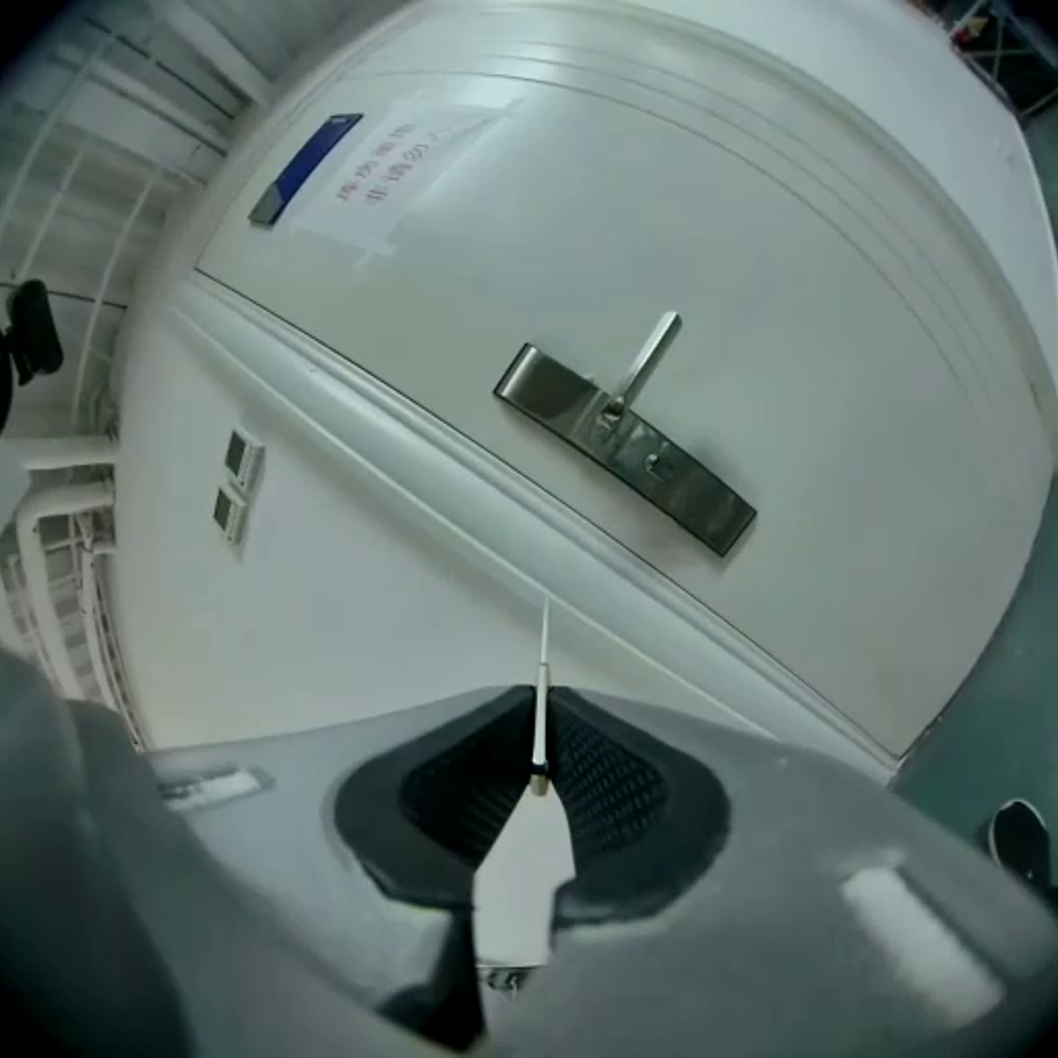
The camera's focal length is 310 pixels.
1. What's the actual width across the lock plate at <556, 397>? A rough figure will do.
approx. 6 centimeters
